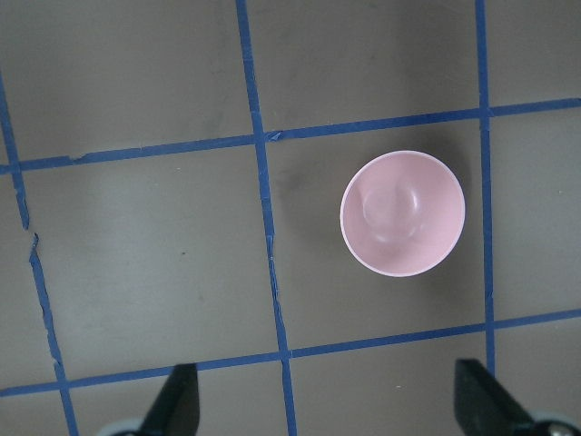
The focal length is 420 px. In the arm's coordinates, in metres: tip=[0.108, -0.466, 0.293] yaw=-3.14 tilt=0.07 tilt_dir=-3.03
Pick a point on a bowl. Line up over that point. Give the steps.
Bowl: at (402, 204)
Where the gripper would land: (286, 248)
Error right in the picture ~ 0.123 m
Error up in the picture ~ 0.043 m
Picture right, in the arm's axes = (cos(yaw), sin(yaw)) = (cos(-3.14), sin(-3.14)) = (-1.000, -0.002)
Picture up, in the arm's axes = (-sin(yaw), cos(yaw)) = (0.002, -1.000)
Move = error right * picture right + error up * picture up = 0.123 * (-1.000, -0.002) + 0.043 * (0.002, -1.000) = (-0.123, -0.043) m
New position = tip + move = (0.108, -0.466) + (-0.123, -0.043) = (-0.015, -0.509) m
Distance to move = sqrt((-0.123)**2 + (-0.043)**2) = 0.130 m
Lined up to begin with (within 0.02 m)? 0.130 >= 0.02, so no
